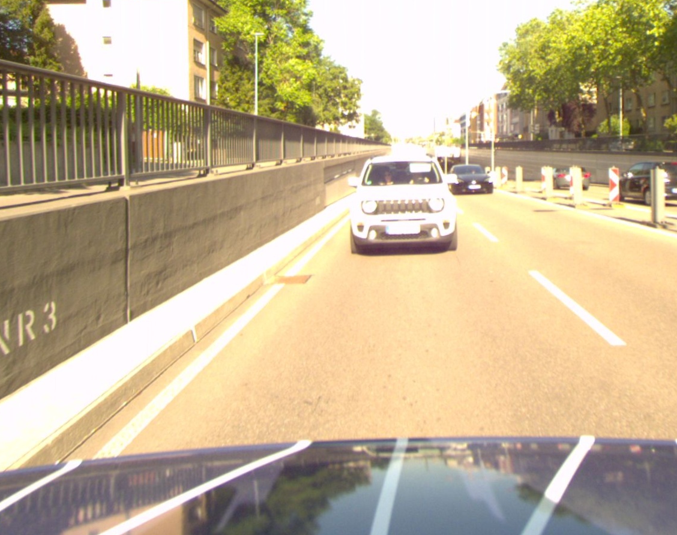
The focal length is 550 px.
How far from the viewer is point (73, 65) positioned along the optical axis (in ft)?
137

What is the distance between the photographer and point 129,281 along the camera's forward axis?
17.1 feet

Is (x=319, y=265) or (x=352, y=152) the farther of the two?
(x=352, y=152)

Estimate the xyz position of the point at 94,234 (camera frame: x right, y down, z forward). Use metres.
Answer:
(-1.87, -0.29, 4.54)

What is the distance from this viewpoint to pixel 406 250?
10159 mm

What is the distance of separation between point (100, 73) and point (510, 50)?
51803mm

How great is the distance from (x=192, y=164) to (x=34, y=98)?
3.07 meters

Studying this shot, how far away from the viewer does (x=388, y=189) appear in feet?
34.9

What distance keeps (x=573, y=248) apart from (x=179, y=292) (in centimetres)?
665

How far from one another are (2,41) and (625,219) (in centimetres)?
3718

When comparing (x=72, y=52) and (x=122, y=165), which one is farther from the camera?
(x=72, y=52)

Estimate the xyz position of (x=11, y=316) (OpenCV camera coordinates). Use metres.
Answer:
(-1.98, 0.26, 3.75)

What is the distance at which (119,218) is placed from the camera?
4906 mm

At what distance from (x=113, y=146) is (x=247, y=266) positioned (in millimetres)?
3528

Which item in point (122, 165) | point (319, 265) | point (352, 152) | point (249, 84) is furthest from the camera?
point (249, 84)

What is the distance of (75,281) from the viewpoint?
4.37 m

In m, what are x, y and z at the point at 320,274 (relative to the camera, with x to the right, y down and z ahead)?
(-0.23, 0.08, 8.48)

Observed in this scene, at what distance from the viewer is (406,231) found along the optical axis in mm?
8935

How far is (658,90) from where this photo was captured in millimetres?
54264

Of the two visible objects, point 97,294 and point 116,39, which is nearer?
point 97,294

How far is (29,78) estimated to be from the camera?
36.3 m

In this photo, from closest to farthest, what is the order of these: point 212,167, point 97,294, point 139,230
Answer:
point 97,294, point 139,230, point 212,167

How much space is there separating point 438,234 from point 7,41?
118ft
